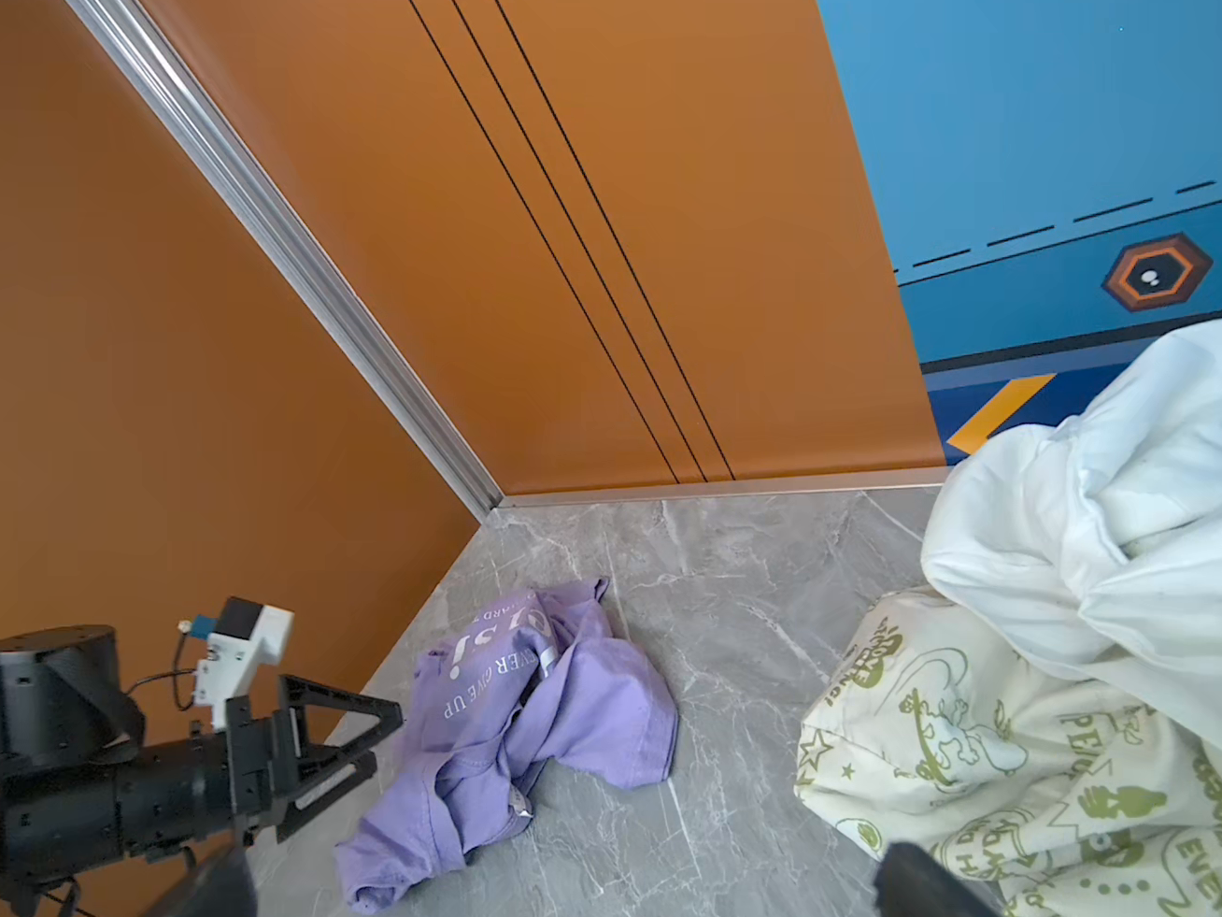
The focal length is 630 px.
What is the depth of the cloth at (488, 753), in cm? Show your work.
True size ≈ 16.3 cm
Opposite edges: (439, 647), (523, 828)
Size in pixels = √((523 - 439)² + (828 - 647)²) = 200 px
Depth = focal length × true size / size in pixels = 630 × 16.3 / 200 = 51.3 cm
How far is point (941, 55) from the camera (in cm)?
35.6
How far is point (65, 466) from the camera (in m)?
0.620
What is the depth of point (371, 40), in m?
0.533
